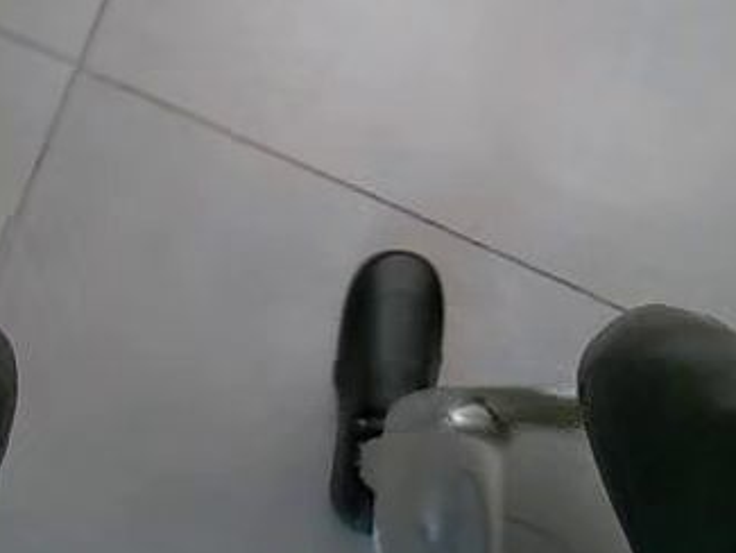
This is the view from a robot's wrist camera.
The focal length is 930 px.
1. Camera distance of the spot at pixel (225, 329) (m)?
0.612 m
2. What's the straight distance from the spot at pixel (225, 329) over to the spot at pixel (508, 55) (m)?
0.259 m
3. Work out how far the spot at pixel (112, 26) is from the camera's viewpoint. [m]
0.598 m
